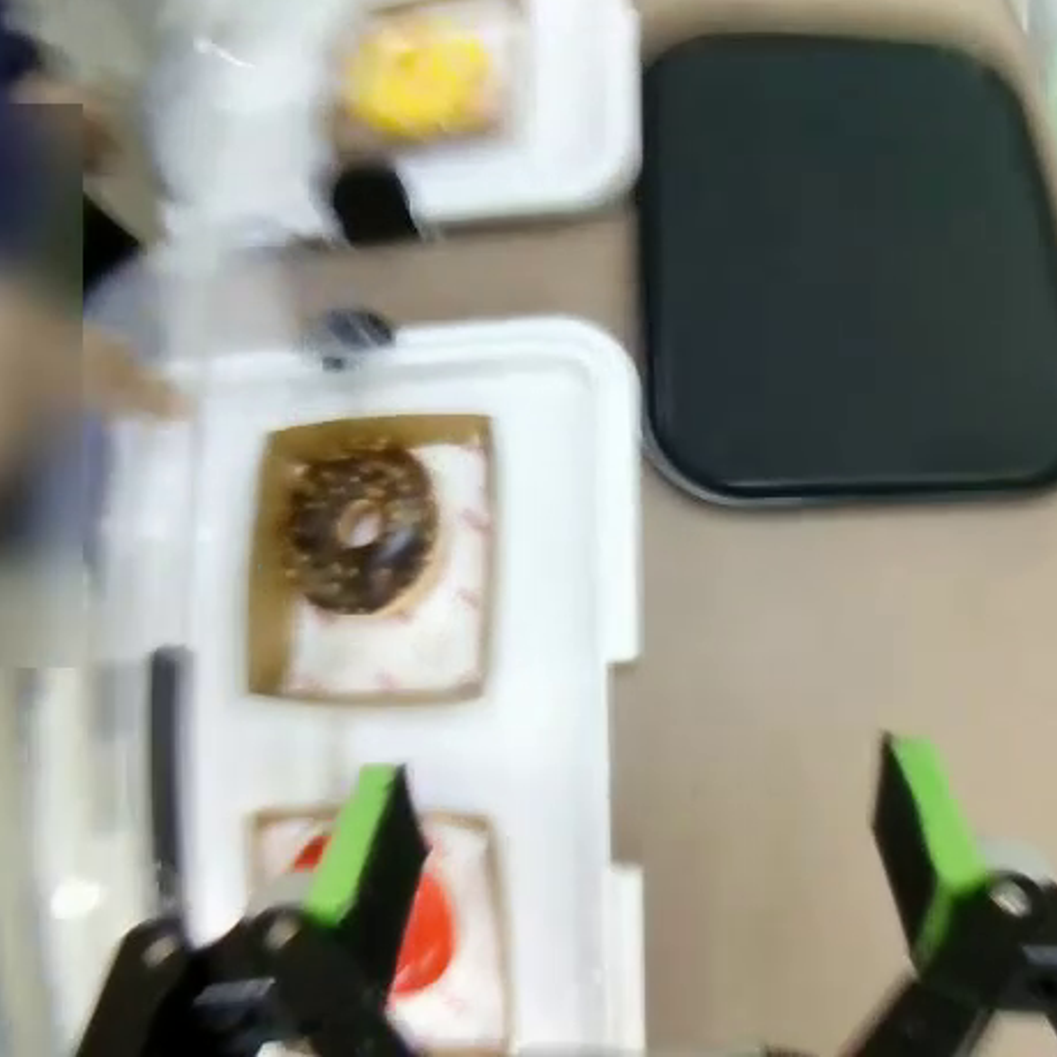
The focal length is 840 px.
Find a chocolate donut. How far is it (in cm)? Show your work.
Position in the image: (362, 528)
Edges: (361, 450), (361, 613)
Apparent size = 613 - 450 = 163 px
True size ~ 8.4 cm
Distance = focal length * true size / apparent size = 840 * 8.4 / 163 = 43.3 cm
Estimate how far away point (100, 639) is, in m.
0.428
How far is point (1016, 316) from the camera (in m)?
0.435
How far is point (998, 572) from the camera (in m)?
0.404
